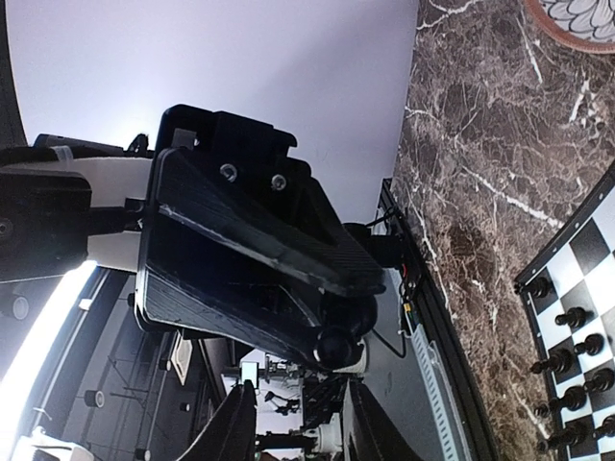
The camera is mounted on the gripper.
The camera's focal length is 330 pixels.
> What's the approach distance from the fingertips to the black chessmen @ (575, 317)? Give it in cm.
6.9 cm
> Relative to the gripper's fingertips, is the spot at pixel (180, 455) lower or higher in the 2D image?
lower
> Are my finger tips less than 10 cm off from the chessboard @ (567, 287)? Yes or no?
no
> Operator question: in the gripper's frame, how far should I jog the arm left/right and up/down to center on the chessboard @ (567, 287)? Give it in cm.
right 20.5 cm, down 3.4 cm
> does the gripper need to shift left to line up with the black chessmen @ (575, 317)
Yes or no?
no
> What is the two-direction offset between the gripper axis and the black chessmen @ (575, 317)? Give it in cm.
right 19.8 cm, down 4.3 cm
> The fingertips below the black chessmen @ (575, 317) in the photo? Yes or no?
yes
